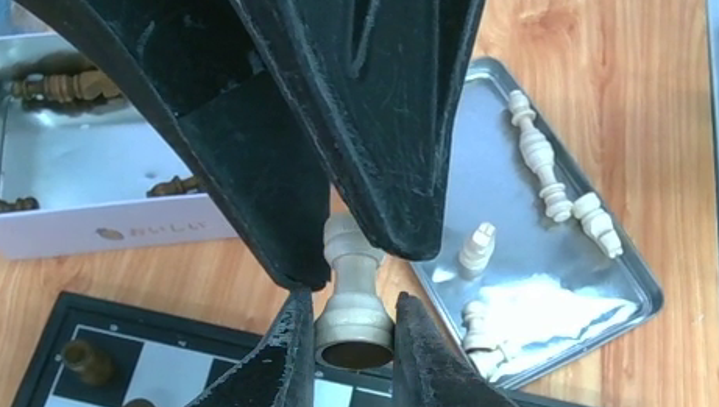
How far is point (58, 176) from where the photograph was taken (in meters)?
0.40

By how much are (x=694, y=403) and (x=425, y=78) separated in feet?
1.00

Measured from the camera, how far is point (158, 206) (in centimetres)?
34.5

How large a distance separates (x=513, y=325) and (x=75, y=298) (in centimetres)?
23.2

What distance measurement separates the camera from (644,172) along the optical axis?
421 mm

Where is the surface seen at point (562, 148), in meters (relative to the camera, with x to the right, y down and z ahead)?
(0.124, -0.033, 0.413)

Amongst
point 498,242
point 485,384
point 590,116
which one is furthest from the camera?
point 590,116

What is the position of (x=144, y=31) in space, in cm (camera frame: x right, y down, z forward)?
(-4.6, -3.7, 14.7)

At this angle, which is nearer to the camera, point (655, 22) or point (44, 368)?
point (44, 368)

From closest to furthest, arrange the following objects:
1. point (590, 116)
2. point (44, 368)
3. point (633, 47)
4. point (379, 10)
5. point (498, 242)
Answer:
point (379, 10)
point (44, 368)
point (498, 242)
point (590, 116)
point (633, 47)

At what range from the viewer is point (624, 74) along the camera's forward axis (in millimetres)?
456

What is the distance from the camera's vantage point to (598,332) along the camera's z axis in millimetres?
367

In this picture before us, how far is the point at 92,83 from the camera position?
1.342ft

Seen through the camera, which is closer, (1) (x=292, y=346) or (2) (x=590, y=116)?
(1) (x=292, y=346)

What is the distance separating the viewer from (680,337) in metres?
0.37

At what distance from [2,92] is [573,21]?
1.233 feet

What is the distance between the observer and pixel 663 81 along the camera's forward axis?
1.493 ft

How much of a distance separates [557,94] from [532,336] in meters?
0.17

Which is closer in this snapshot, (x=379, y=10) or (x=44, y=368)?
(x=379, y=10)

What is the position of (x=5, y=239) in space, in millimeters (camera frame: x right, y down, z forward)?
(-184, 19, 351)

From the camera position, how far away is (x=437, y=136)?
0.436ft

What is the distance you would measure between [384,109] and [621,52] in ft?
1.29

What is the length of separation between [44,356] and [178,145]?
231mm
